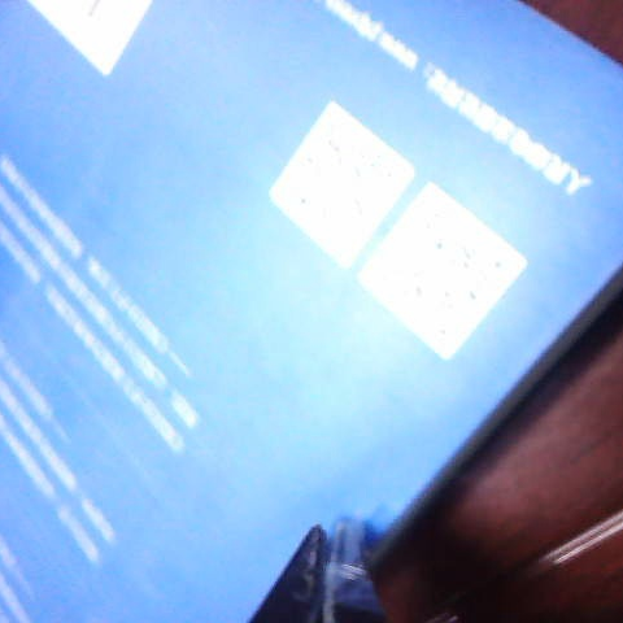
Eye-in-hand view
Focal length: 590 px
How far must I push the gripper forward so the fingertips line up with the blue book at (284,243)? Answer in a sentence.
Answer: In the pointing direction, the distance still to close between the jaws and the blue book is 4.8 centimetres.
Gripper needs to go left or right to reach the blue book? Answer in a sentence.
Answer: The lateral correction needed for the blue book is to the left.
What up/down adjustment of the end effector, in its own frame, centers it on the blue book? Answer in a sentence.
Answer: In the gripper frame, the blue book's up/down displacement from the approach line is 3.0 centimetres up.
